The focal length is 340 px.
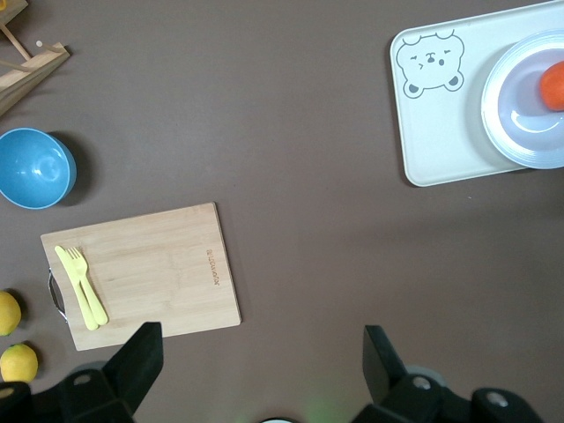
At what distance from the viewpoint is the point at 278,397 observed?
690 millimetres

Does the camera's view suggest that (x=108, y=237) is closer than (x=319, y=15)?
No

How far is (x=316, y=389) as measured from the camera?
2.252ft

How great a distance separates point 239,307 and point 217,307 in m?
0.042

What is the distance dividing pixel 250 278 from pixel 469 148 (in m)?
0.460

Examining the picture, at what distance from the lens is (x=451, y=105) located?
0.591m

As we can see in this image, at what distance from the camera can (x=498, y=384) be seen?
678 millimetres

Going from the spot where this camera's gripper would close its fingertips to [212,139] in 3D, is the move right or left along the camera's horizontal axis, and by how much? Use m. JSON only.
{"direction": "left", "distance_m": 0.117}

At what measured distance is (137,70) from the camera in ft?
1.924

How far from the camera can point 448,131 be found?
59.8 centimetres

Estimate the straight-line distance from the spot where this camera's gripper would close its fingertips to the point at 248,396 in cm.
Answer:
61.1

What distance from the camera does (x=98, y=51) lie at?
58.2 centimetres

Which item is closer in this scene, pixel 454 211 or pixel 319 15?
pixel 319 15

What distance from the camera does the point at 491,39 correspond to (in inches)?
22.55

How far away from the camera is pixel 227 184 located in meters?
0.619

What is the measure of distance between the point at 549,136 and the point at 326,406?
2.164 feet

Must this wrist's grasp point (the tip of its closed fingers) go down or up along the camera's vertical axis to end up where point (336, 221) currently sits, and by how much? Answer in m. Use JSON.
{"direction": "up", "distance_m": 0.051}

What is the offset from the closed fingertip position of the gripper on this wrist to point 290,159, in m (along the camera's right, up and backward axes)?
(0.020, 0.161, -0.447)

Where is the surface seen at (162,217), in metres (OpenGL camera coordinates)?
(-0.221, -0.004, -0.616)

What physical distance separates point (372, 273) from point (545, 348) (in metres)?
0.377

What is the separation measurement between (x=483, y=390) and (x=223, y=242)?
1.815 feet

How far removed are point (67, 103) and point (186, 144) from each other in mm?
220

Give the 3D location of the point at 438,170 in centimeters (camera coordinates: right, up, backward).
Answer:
(27.4, 8.0, -60.8)

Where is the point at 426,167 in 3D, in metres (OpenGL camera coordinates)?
(0.252, 0.085, -0.607)
